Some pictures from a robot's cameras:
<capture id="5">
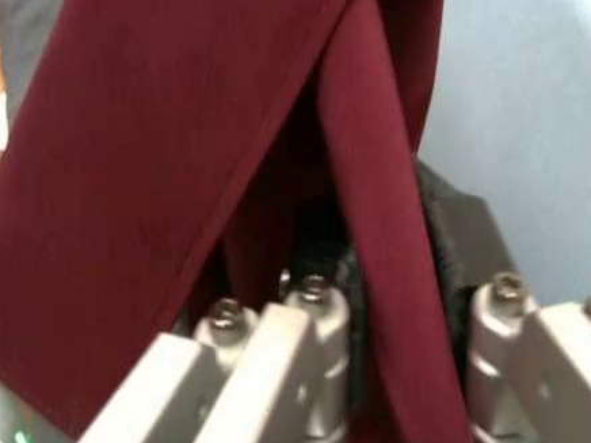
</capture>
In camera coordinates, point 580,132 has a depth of 20.7 inches.
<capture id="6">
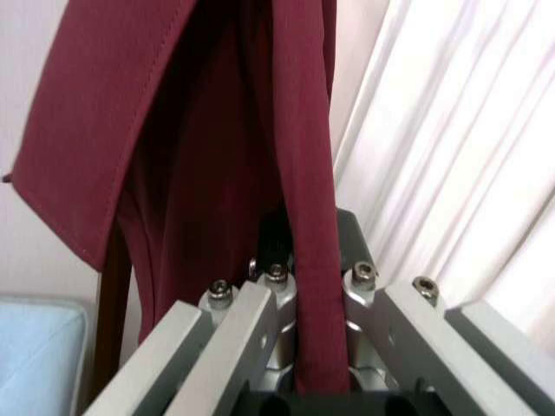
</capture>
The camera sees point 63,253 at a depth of 19.8 inches.
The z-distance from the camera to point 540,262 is 13.1 inches.
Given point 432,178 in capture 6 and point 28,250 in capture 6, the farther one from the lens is point 28,250 in capture 6.
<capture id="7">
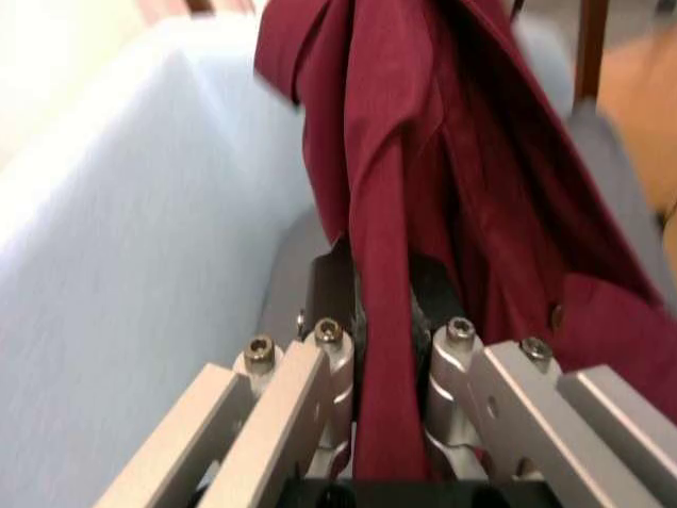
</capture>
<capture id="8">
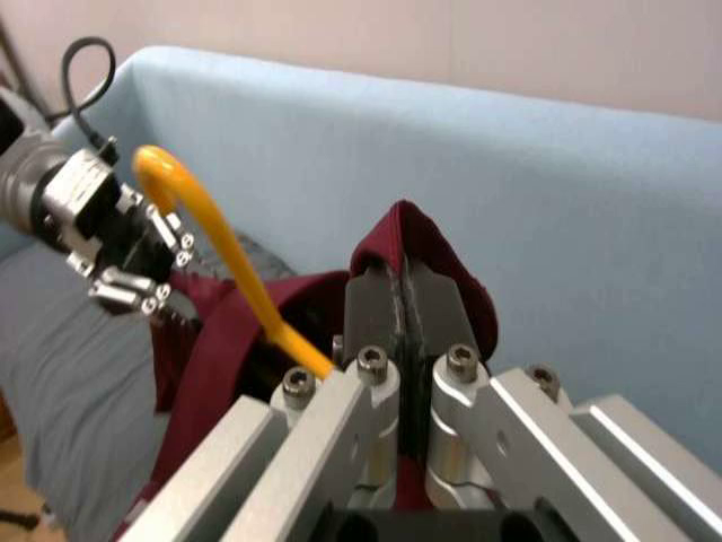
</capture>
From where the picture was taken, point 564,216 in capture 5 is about 22.1 inches away.
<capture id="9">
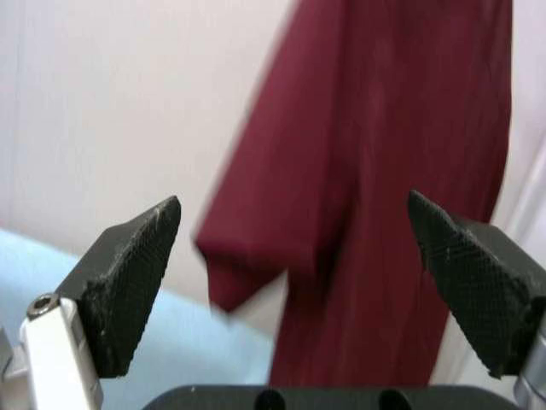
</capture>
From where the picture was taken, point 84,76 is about 22.0 inches away.
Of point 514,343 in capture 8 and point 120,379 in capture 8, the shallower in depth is point 514,343 in capture 8.
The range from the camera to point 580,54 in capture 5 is 20.2 inches.
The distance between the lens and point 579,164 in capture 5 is 21.0 inches.
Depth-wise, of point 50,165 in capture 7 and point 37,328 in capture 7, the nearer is point 37,328 in capture 7.
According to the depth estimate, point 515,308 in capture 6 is 13.3 inches from the camera.
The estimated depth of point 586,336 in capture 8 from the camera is 20.3 inches.
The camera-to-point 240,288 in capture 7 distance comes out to 25.2 inches.
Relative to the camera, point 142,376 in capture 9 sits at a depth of 21.8 inches.
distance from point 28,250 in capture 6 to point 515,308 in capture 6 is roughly 28.7 inches
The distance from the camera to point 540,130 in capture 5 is 22.6 inches.
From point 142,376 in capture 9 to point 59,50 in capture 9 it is 20.2 inches.
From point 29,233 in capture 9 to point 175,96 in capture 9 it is 16.6 inches.
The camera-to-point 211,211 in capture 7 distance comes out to 23.7 inches.
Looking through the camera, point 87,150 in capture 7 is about 17.4 inches away.
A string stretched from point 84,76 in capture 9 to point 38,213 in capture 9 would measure 10.3 inches.
